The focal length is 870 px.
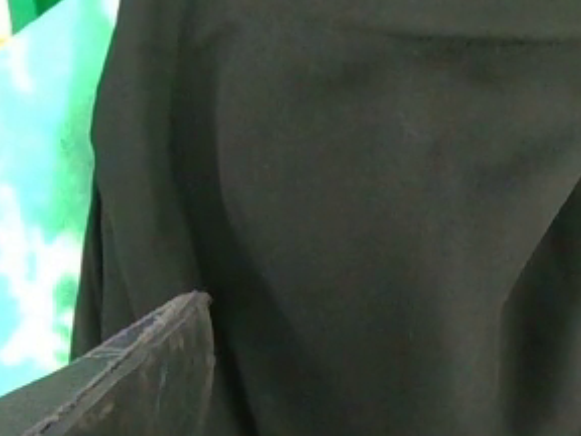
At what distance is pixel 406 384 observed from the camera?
0.200m

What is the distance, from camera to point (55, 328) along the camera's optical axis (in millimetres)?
258

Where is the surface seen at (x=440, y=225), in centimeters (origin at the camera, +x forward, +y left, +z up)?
(20.9, -3.7, -0.2)

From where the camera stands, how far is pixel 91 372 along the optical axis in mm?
109

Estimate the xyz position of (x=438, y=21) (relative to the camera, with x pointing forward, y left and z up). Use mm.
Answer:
(212, -37, 49)

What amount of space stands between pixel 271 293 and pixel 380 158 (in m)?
0.042

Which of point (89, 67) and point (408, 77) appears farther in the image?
point (89, 67)

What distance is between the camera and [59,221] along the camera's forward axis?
0.258 m

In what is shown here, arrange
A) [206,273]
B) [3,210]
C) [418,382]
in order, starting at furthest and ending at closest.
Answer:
[3,210]
[206,273]
[418,382]

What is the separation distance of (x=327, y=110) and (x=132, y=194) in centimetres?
5.6

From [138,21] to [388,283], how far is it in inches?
3.86

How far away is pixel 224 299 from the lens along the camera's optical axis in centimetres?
22.2

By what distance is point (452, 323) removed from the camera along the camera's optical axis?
202 millimetres

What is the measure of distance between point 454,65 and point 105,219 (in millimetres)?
100

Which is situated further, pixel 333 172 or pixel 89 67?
pixel 89 67

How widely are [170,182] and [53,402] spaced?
13.6cm

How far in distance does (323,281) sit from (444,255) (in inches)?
1.16

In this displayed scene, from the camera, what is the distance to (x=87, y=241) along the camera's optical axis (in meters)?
0.249

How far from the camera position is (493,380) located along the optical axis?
20.0cm

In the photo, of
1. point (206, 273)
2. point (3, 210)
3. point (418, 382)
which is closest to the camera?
point (418, 382)

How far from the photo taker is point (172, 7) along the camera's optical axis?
0.767ft

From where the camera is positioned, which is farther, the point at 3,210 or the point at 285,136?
the point at 3,210

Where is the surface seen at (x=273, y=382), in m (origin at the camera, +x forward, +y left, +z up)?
(0.212, 0.003, -0.039)
